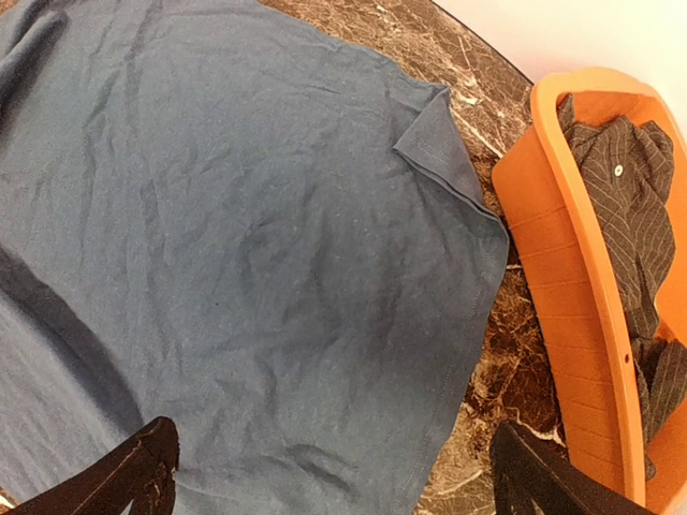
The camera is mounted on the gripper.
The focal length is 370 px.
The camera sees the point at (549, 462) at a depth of 65 millimeters.
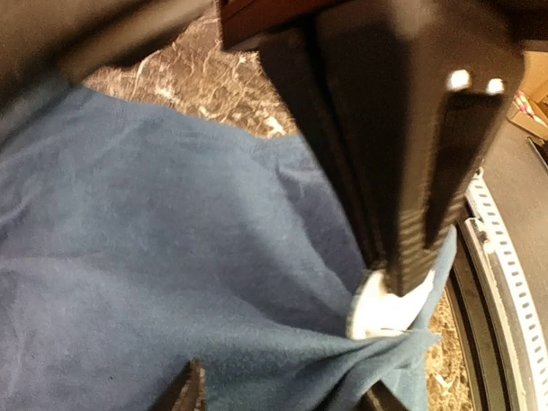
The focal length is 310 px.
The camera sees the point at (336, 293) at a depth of 144 millimeters.
